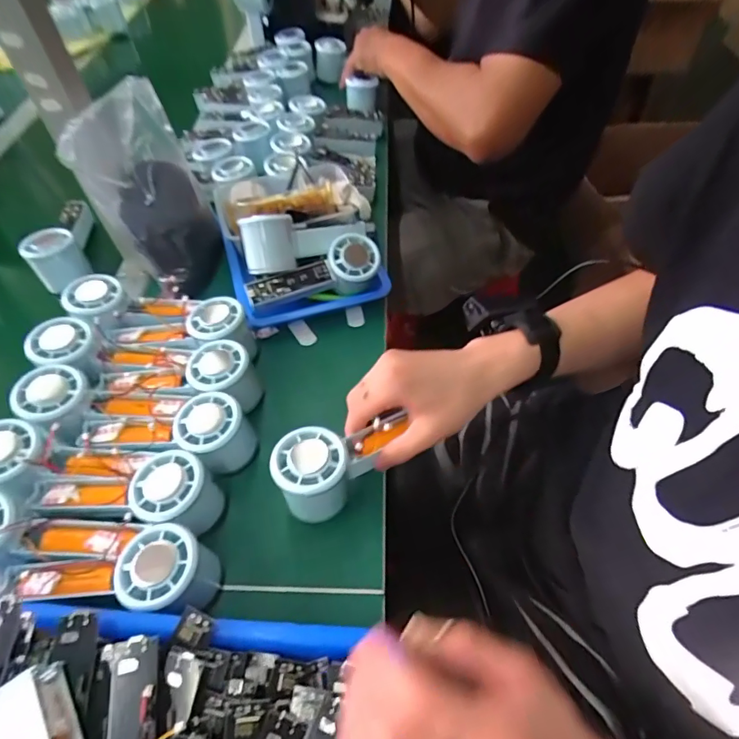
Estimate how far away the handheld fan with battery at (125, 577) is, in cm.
33.9
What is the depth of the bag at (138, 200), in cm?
50.5
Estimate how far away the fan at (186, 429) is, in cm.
40.2
